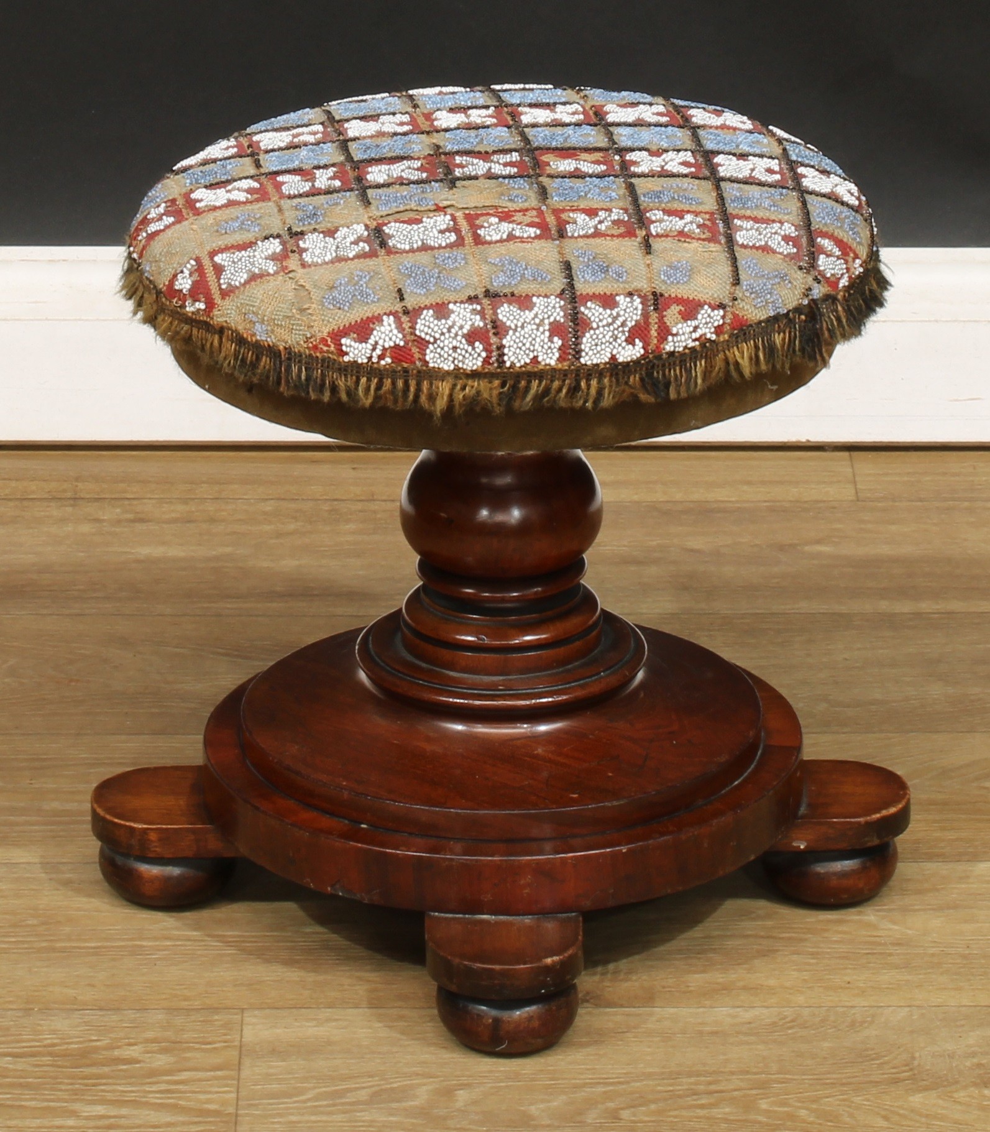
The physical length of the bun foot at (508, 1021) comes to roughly 6 centimeters.
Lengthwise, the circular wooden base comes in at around 29 centimeters.
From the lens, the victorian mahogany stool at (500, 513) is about 122 centimeters away.
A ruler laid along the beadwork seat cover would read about 33 centimeters.
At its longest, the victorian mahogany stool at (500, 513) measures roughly 45 centimeters.
